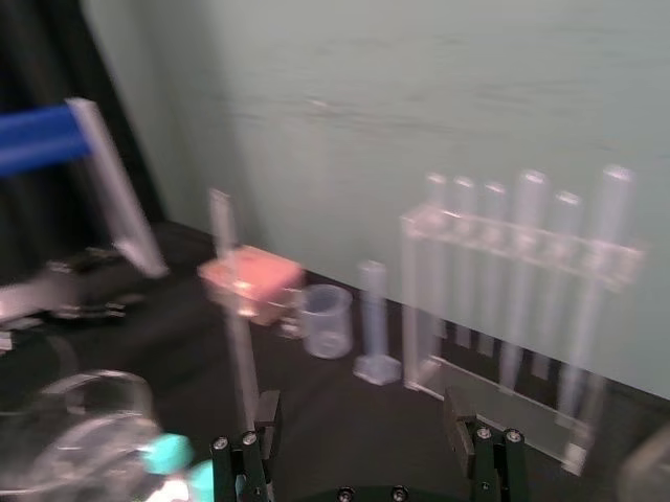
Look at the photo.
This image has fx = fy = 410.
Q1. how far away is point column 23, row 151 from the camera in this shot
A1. It's about 54.9 centimetres away.

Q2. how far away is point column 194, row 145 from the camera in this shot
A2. It's about 121.6 centimetres away.

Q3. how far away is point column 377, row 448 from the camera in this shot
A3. It's about 36.6 centimetres away.

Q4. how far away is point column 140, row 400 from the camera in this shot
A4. It's about 30.5 centimetres away.

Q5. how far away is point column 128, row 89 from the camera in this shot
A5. It's about 131.8 centimetres away.

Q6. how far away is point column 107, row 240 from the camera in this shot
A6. It's about 100.8 centimetres away.

